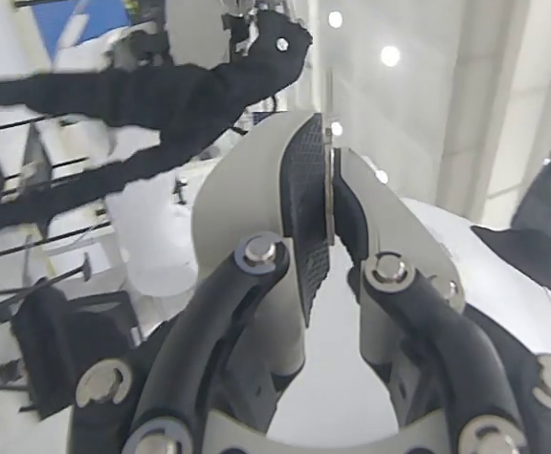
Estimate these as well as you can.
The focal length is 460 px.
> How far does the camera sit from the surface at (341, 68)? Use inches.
Measured from the camera, the surface at (341, 68) is 189.6 inches away.
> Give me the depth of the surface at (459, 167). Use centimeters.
The distance from the camera to the surface at (459, 167) is 400.3 centimeters.
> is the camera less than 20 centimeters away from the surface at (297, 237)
Yes
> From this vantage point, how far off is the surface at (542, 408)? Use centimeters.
From the lens, the surface at (542, 408) is about 6.9 centimeters away.
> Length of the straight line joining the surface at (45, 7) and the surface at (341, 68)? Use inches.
The direct distance between the surface at (45, 7) and the surface at (341, 68) works out to 113.8 inches.
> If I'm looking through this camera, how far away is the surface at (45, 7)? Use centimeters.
Along the camera's viewing axis, the surface at (45, 7) is 320.8 centimeters out.
